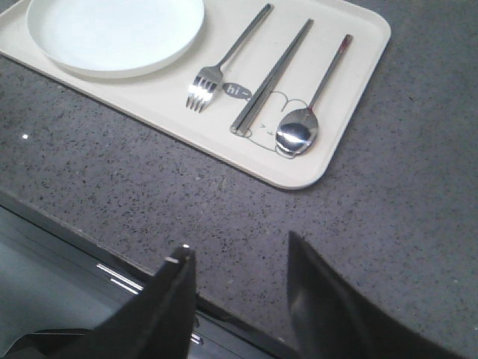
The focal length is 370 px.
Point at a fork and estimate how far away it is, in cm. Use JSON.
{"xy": [208, 78], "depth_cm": 35.8}
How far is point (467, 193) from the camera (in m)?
0.327
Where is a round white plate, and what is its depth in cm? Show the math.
Position in the image: (107, 39)
Edges: (33, 39), (193, 39)
Apparent span = 193 - 33 = 160 px
True span ≈ 16.0 cm
Depth = focal length * true span / apparent span = 370 * 16.0 / 160 = 37.0 cm
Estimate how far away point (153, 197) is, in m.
0.308
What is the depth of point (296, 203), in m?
0.312
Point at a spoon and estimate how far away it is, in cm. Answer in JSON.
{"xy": [297, 130], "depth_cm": 34.0}
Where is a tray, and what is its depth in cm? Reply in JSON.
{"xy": [153, 97], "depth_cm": 35.9}
